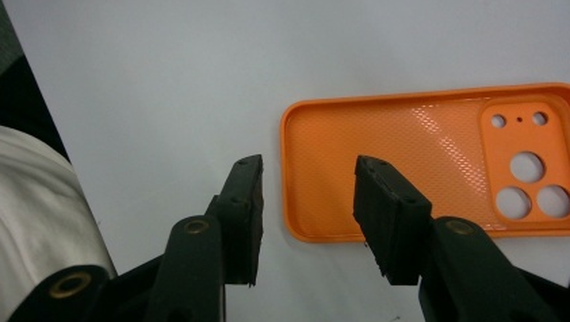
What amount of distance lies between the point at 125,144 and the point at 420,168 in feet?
0.558

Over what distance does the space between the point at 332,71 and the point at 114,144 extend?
137mm

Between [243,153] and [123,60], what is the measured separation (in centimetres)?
9.9

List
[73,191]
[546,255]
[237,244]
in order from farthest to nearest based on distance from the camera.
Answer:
[73,191] → [546,255] → [237,244]

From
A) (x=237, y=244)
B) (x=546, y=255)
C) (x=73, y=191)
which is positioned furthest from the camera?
(x=73, y=191)

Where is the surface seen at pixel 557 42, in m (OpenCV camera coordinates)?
(0.152, -0.066, 0.164)

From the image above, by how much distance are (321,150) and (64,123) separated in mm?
159

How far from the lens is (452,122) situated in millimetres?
160

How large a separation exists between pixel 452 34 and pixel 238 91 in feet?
0.423

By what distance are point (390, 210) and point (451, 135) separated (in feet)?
0.352

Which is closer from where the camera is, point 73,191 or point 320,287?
point 320,287

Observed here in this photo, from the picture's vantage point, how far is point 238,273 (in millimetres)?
77

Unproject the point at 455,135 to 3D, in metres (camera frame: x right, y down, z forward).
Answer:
(0.093, -0.014, 0.159)

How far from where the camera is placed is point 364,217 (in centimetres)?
9.6

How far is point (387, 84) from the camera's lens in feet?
0.552

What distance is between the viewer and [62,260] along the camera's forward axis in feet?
0.659

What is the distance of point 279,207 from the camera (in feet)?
0.533

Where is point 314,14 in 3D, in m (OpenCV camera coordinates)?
(0.018, -0.090, 0.179)

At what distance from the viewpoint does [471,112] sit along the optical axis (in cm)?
16.0

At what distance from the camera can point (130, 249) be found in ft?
0.542

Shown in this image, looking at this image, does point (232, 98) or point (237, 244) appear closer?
point (237, 244)

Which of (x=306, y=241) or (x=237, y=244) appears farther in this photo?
(x=306, y=241)

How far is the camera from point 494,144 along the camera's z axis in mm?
157
